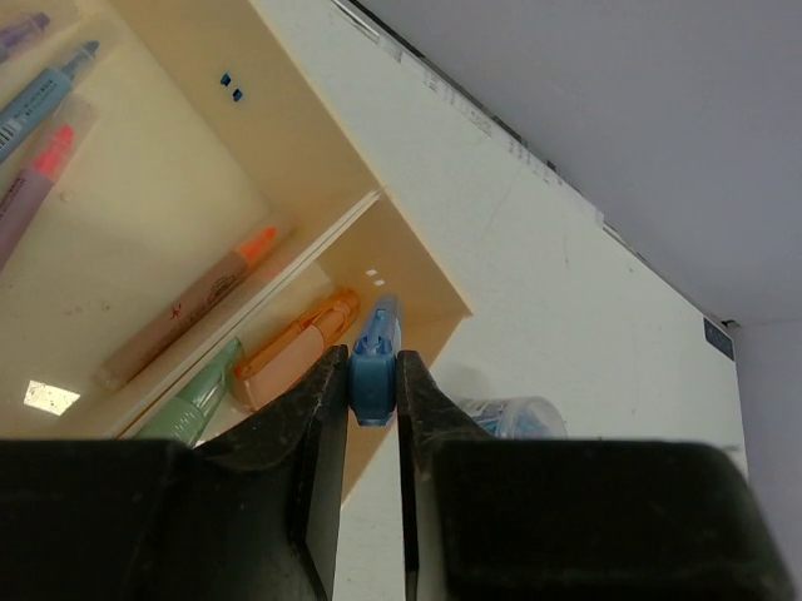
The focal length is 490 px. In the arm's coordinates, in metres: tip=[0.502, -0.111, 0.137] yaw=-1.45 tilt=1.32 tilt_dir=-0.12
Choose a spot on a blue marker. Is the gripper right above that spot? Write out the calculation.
Blue marker: pixel (40, 99)
Where the gripper would land: (373, 360)
Gap right in the image: about -0.095 m
Gap up in the image: about 0.107 m
Image right, in the arm's axes = (cos(yaw), sin(yaw)) = (cos(-1.45), sin(-1.45)) = (0.121, -0.993)
Image up, in the arm's axes = (-sin(yaw), cos(yaw)) = (0.993, 0.121)
Move = gap right * image right + gap up * image up = -0.095 * (0.121, -0.993) + 0.107 * (0.993, 0.121) = (0.095, 0.107) m
Goal = tip + move = (0.502, -0.111) + (0.095, 0.107) = (0.597, -0.004) m
Distance to move = sqrt(0.095^2 + 0.107^2) = 0.143 m
Lined up (within 0.02 m)? 0.143 >= 0.02, so no
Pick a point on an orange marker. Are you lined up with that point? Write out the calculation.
Orange marker: pixel (216, 284)
Where the gripper would land: (373, 360)
Gap right in the image: about -0.015 m
Gap up in the image: about 0.049 m
Image right, in the arm's axes = (cos(yaw), sin(yaw)) = (cos(-1.45), sin(-1.45)) = (0.121, -0.993)
Image up, in the arm's axes = (-sin(yaw), cos(yaw)) = (0.993, 0.121)
Move = gap right * image right + gap up * image up = -0.015 * (0.121, -0.993) + 0.049 * (0.993, 0.121) = (0.047, 0.021) m
Goal = tip + move = (0.502, -0.111) + (0.047, 0.021) = (0.549, -0.090) m
Distance to move = sqrt(0.047^2 + 0.021^2) = 0.051 m
Lined up (within 0.02 m)? 0.051 >= 0.02, so no
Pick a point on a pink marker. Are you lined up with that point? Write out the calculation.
Pink marker: pixel (73, 119)
Where the gripper would land: (373, 360)
Gap right in the image: about -0.083 m
Gap up in the image: about 0.105 m
Image right, in the arm's axes = (cos(yaw), sin(yaw)) = (cos(-1.45), sin(-1.45)) = (0.121, -0.993)
Image up, in the arm's axes = (-sin(yaw), cos(yaw)) = (0.993, 0.121)
Move = gap right * image right + gap up * image up = -0.083 * (0.121, -0.993) + 0.105 * (0.993, 0.121) = (0.094, 0.095) m
Goal = tip + move = (0.502, -0.111) + (0.094, 0.095) = (0.596, -0.016) m
Distance to move = sqrt(0.094^2 + 0.095^2) = 0.134 m
Lined up (within 0.02 m)? 0.134 >= 0.02, so no
